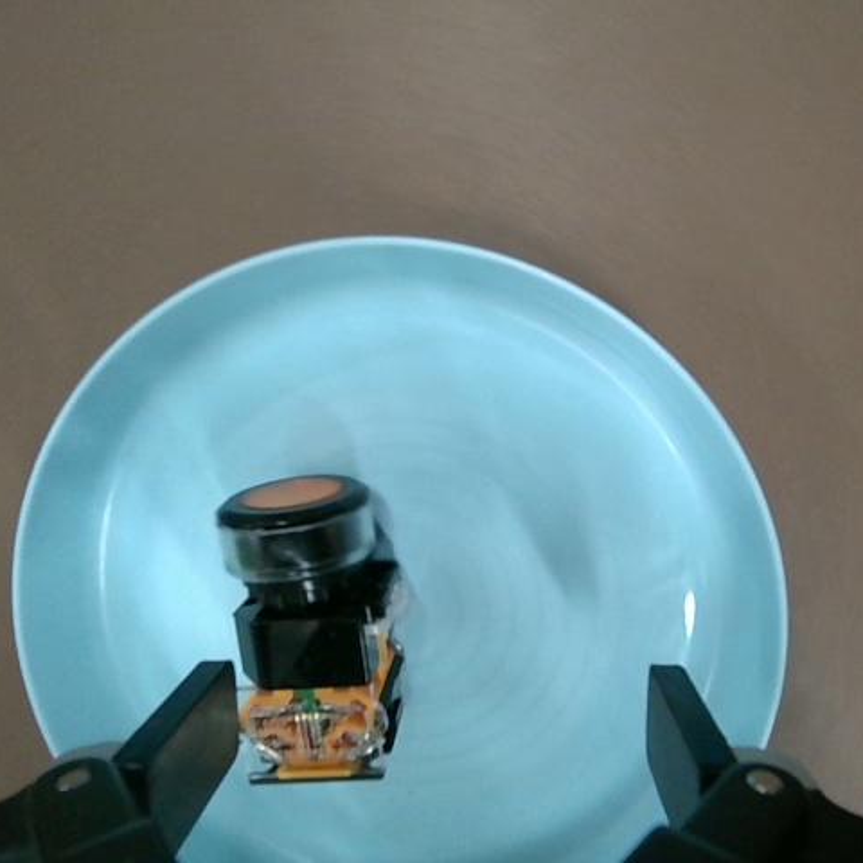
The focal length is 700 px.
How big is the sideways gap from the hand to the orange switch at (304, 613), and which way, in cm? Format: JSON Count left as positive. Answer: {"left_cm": 3.0}
